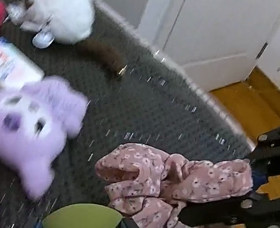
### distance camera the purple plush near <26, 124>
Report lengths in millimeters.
Maybe 244 mm.

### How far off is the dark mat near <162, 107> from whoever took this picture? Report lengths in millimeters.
About 368 mm.

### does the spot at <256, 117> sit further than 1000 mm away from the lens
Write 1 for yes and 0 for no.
1

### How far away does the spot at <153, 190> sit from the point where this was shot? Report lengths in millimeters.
Estimated at 207 mm.

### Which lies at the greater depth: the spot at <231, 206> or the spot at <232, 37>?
The spot at <232, 37> is further away.

